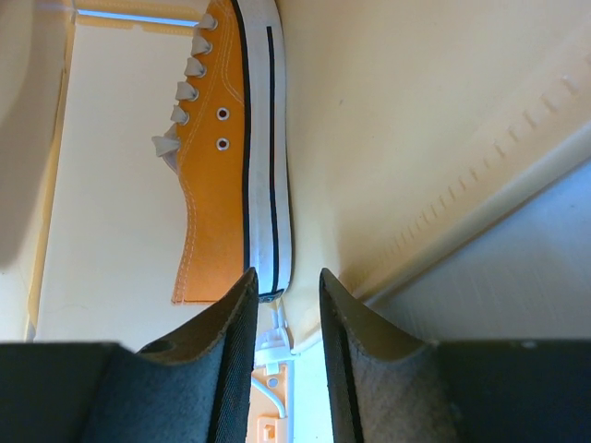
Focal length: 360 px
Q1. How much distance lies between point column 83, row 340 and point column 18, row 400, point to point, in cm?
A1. Around 22.9cm, point to point.

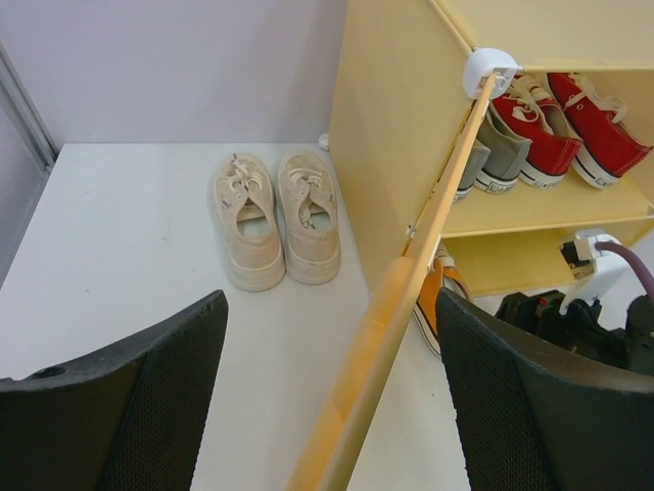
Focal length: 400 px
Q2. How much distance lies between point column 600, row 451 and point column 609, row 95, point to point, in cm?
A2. Around 60.5cm, point to point.

